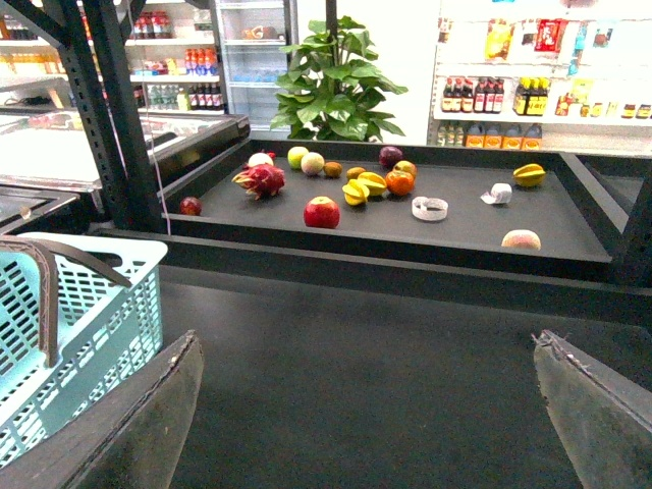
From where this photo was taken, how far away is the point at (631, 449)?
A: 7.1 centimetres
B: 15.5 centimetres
A
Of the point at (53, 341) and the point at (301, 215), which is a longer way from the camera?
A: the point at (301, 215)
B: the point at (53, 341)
A
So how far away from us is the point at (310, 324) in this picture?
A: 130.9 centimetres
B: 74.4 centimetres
B
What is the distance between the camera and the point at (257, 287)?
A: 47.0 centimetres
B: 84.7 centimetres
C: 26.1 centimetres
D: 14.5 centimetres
B
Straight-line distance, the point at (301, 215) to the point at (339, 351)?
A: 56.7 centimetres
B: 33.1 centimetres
A
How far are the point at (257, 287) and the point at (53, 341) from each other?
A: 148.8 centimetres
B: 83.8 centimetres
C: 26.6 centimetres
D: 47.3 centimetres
D
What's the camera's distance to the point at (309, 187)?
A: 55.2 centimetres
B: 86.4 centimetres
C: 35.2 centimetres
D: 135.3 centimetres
D
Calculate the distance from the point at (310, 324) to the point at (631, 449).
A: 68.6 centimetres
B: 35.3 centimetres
A
